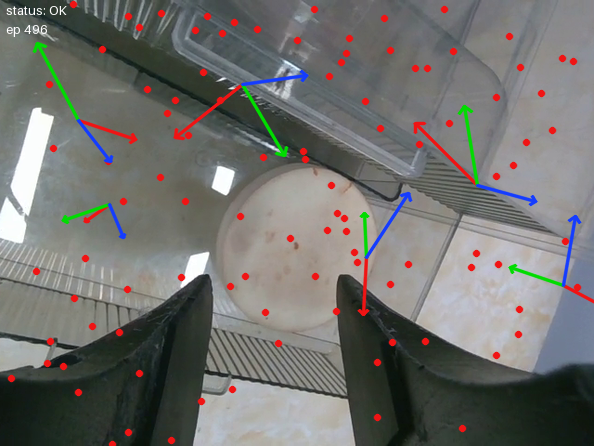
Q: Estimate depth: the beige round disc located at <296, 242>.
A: 20.2 cm
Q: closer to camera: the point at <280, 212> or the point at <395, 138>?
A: The point at <395, 138>
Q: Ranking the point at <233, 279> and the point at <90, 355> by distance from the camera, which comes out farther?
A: The point at <233, 279>
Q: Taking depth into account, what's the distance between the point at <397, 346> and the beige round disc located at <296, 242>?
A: 12.2 cm
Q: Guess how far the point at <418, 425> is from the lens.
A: 6.2 cm
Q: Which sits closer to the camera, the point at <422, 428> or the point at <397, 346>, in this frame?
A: The point at <422, 428>
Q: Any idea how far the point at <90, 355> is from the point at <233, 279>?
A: 11.8 cm
